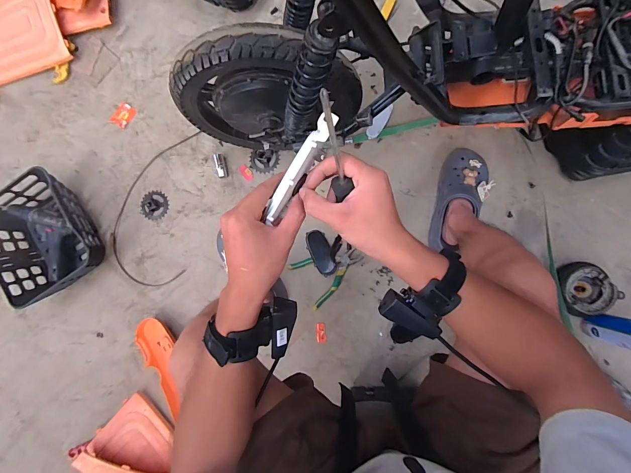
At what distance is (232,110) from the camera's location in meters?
0.651

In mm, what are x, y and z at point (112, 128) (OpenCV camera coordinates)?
(-624, -333, 960)

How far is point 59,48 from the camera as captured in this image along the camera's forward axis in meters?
0.970

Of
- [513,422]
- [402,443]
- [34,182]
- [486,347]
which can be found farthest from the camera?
[34,182]

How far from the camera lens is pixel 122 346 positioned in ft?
2.980

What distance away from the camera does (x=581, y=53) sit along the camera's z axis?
53.7 centimetres

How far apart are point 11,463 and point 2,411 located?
0.153 metres

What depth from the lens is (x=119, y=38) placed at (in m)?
0.974

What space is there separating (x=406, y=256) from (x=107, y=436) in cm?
99.5

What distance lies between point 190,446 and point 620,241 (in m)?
1.026

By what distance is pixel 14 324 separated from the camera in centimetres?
95.0

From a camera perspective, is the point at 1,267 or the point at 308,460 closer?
the point at 308,460

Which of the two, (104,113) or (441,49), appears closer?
(441,49)

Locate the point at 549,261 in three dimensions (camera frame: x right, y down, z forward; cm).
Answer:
(56.6, 6.0, 75.4)

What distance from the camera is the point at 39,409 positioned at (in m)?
0.902

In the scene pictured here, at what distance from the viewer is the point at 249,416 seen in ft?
1.207

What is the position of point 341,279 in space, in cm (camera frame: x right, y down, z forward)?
(6.9, 11.5, 83.3)

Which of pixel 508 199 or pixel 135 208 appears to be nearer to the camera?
pixel 508 199

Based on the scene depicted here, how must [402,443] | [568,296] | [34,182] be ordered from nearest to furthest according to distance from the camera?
[402,443]
[568,296]
[34,182]

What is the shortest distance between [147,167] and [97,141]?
19.2 cm

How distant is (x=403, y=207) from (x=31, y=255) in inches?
43.11

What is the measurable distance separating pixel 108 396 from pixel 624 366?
1.357m

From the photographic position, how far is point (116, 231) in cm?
93.3
